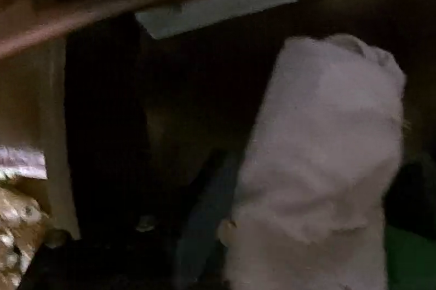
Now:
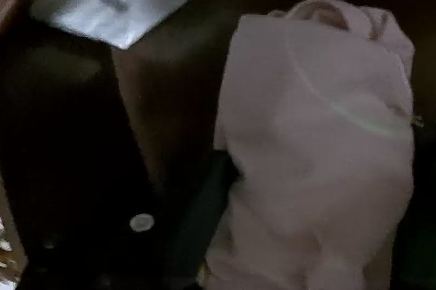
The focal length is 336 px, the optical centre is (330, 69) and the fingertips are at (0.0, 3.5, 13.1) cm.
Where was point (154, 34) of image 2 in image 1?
[186, 35]
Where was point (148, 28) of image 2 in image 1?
[184, 30]
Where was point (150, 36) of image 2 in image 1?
[183, 36]
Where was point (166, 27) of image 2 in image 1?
[197, 33]
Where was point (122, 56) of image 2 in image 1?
[151, 43]
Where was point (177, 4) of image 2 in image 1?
[215, 20]
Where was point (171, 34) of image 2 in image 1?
[198, 39]
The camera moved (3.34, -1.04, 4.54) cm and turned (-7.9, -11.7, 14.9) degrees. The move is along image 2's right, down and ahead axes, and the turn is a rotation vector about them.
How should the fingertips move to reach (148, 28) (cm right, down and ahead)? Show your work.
Match in image 1: (184, 30)
Lens distortion: too large to triangulate
Estimated depth ≈ 13.9 cm
Right of the camera ≈ -8.4 cm
Down from the camera ≈ -1.9 cm
Offset = (right, down, depth) - fingertips = (-8.4, -1.9, 13.9) - (0.0, 3.5, 13.1) = (-8.4, -5.4, 0.8) cm
Between the fingers? no
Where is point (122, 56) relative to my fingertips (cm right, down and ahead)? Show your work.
Match in image 1: (151, 43)
Lens distortion: too large to triangulate
Estimated depth ≈ 14.0 cm
Right of the camera ≈ -10.0 cm
Down from the camera ≈ -0.6 cm
Offset = (right, down, depth) - fingertips = (-10.0, -0.6, 14.0) - (0.0, 3.5, 13.1) = (-10.0, -4.1, 0.9) cm
Between the fingers? no
